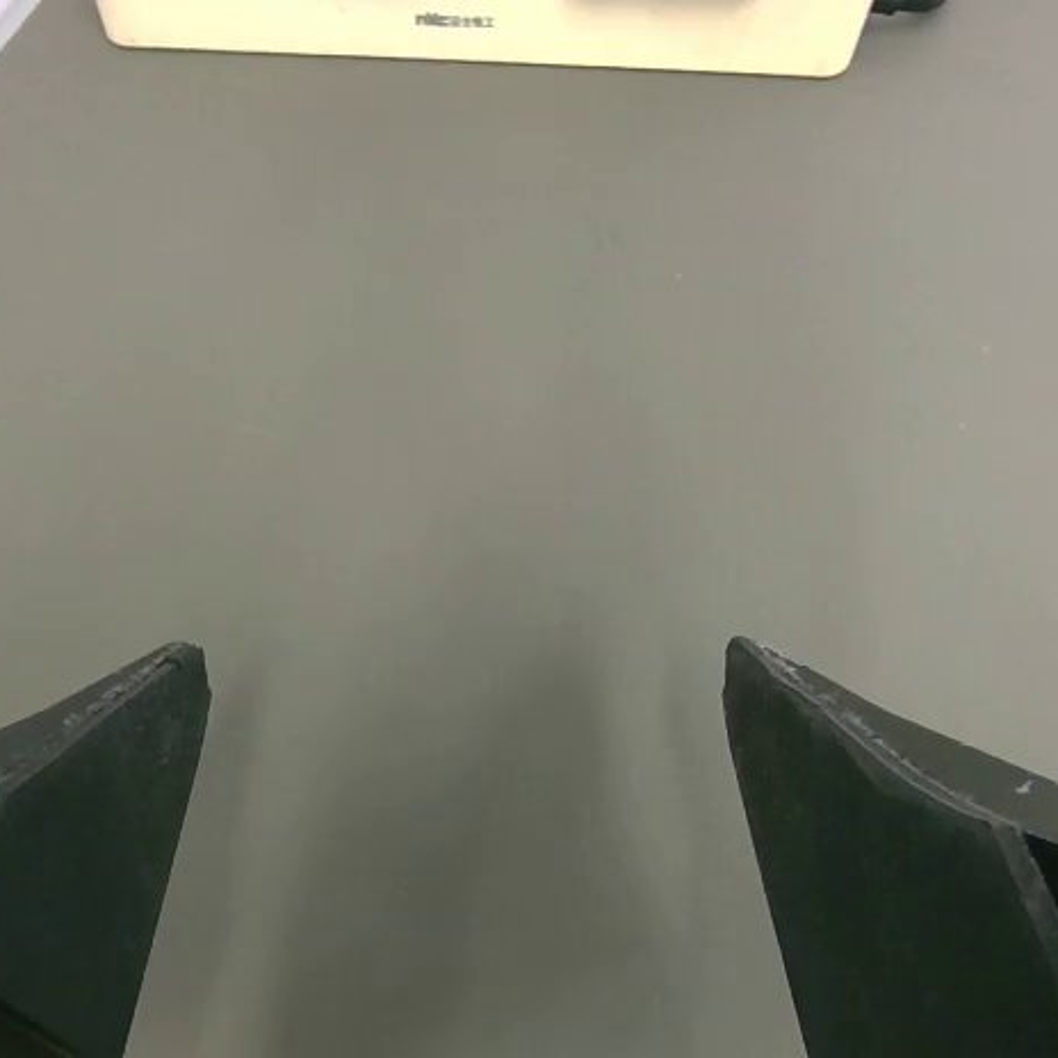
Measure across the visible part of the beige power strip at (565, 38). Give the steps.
Physical span ≈ 25.1 cm
Endpoints: (110, 38), (858, 38)
Apparent span = 858 - 110 = 748 px
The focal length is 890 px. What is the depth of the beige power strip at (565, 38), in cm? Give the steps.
Distance = focal length * physical span / apparent span = 890 * 25.1 / 748 = 29.9 cm
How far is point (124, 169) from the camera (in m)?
0.286
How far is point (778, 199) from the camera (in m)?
0.273
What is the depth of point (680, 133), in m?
0.289
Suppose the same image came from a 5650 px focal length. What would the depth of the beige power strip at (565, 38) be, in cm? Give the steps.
Distance = focal length * physical span / apparent span = 5650 * 25.1 / 748 = 189.6 cm
